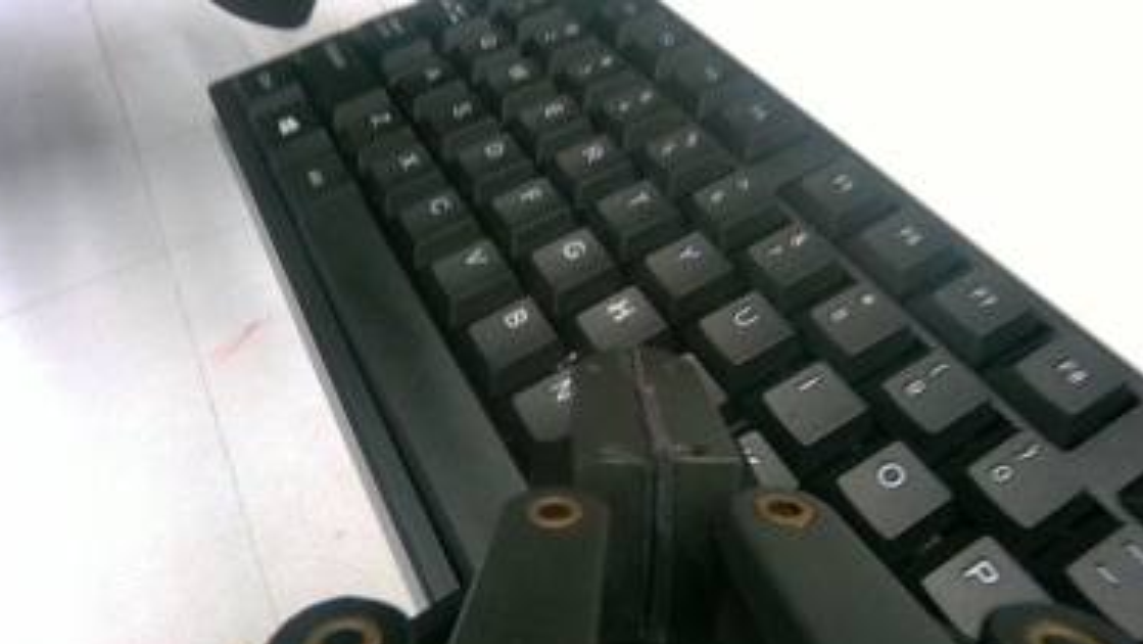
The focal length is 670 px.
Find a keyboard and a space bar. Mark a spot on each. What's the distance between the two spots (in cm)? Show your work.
Keyboard: at (550, 194), depth ≈ 14.9 cm
Space bar: at (467, 479), depth ≈ 11.6 cm
Gap across the image ≈ 6.0 cm
Depth gap = 14.9 − 11.6 = 3.3 cm
Total distance = √(gap across the image² + depth gap²) = √(6.0² + 3.3²) = 6.8 cm
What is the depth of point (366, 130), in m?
0.167
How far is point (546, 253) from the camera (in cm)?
13.9
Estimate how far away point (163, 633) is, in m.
0.122
